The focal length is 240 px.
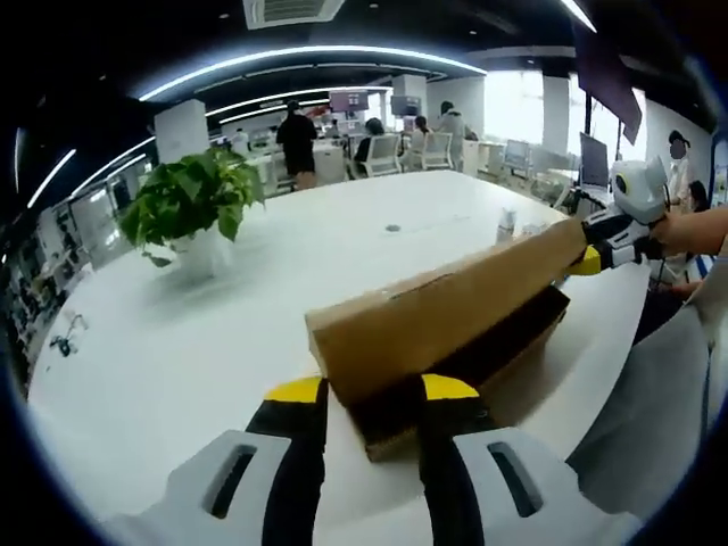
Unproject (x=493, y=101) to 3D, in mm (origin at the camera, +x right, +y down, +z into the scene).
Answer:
(2771, -3898, 3997)

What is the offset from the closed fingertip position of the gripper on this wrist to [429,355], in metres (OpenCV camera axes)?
(0.032, -0.006, -0.007)

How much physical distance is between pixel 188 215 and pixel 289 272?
9.80 inches

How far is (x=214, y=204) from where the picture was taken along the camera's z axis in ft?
1.31

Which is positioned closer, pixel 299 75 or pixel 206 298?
pixel 206 298

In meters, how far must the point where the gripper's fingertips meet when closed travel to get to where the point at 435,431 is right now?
0.07

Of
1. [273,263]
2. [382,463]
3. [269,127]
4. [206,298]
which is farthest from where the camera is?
[269,127]

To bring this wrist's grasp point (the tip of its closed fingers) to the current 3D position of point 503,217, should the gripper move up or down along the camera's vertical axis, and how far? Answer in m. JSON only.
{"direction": "up", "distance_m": 0.155}

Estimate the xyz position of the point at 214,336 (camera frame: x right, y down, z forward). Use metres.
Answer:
(-0.271, 0.111, 0.335)

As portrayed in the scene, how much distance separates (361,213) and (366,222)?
75 mm

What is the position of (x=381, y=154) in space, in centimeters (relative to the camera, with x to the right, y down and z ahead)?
(10.5, -139.2, 262.7)

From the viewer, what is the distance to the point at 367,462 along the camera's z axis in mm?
188

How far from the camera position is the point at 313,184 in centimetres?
275.9

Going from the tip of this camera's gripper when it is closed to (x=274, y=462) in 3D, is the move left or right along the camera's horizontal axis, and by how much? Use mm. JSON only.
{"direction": "left", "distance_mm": 26}

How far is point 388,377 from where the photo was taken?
0.360 feet

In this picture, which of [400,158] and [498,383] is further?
[400,158]

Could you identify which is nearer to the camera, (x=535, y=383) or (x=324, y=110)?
(x=535, y=383)

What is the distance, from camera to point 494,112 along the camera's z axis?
13.443ft

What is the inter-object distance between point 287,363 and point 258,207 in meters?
0.79

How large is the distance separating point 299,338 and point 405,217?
0.47m

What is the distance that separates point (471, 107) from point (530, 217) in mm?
5727

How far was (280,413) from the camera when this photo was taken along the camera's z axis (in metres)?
0.08

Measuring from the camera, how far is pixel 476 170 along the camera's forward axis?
3973 mm

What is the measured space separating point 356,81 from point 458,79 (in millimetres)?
2752

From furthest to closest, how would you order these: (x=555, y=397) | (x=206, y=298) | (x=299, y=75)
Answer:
(x=299, y=75) > (x=206, y=298) > (x=555, y=397)

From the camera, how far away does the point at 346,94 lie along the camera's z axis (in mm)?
2705

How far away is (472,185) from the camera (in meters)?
0.97
